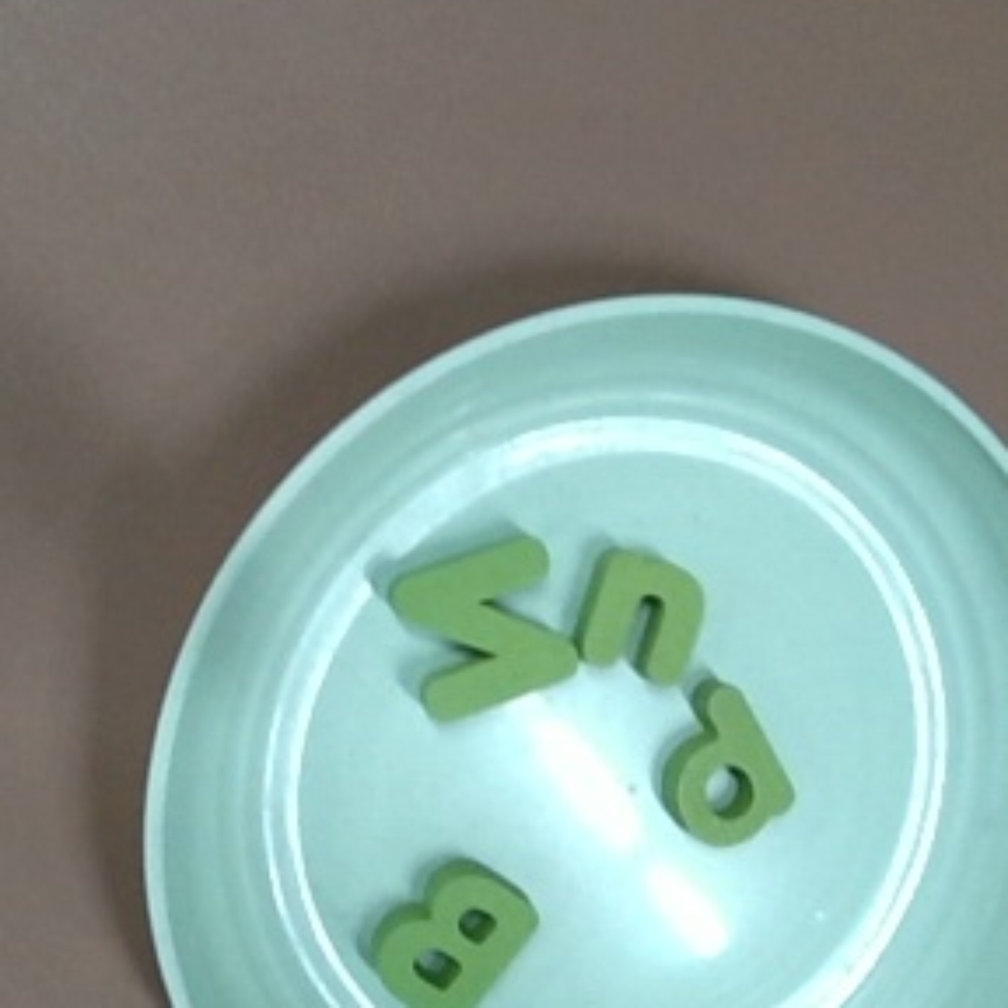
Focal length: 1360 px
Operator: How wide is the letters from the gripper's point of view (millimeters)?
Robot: About 32 mm.
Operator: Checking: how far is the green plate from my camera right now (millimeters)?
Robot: About 249 mm.
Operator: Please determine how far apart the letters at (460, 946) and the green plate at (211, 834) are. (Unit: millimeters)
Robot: About 57 mm.
